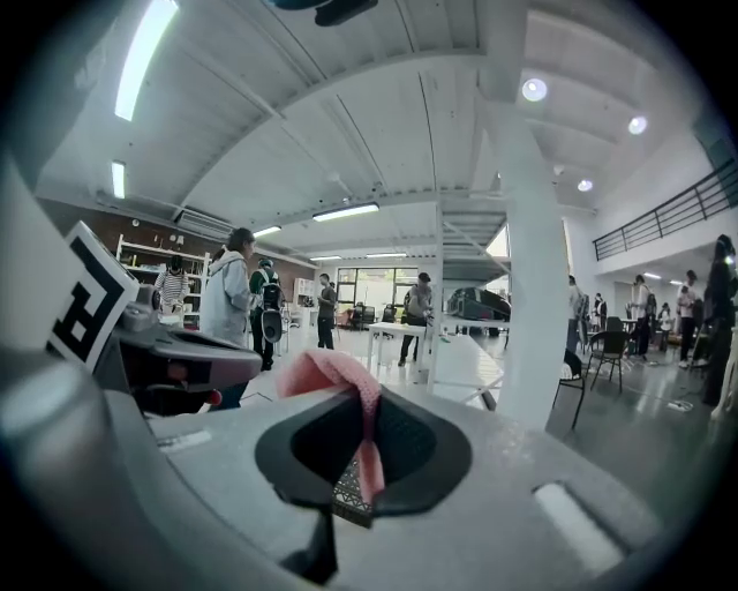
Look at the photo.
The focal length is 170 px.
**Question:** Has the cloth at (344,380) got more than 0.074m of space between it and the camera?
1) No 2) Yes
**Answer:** 2

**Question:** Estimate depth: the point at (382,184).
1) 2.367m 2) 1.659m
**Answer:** 1

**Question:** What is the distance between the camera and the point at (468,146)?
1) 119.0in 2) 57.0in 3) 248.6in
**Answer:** 2

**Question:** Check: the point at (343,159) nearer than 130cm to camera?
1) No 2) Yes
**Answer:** 1

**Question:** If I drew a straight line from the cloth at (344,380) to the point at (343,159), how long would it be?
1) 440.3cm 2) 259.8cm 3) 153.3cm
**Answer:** 2

